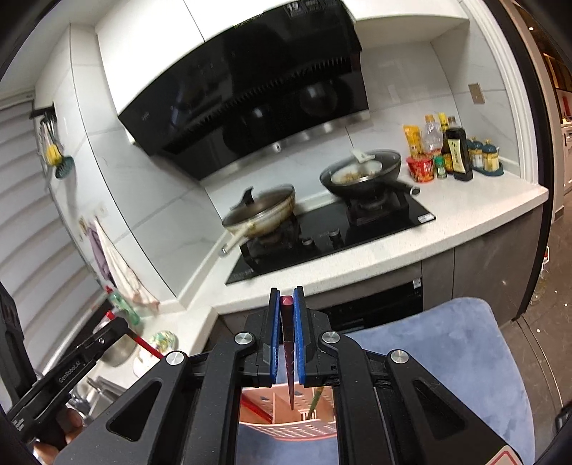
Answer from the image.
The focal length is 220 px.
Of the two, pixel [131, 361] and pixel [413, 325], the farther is pixel [131, 361].
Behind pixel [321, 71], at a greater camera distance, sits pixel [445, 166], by 13.4cm.
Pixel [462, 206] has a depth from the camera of 55.5cm.
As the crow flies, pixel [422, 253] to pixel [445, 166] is 53.9cm.
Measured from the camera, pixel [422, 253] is 51.9cm away.
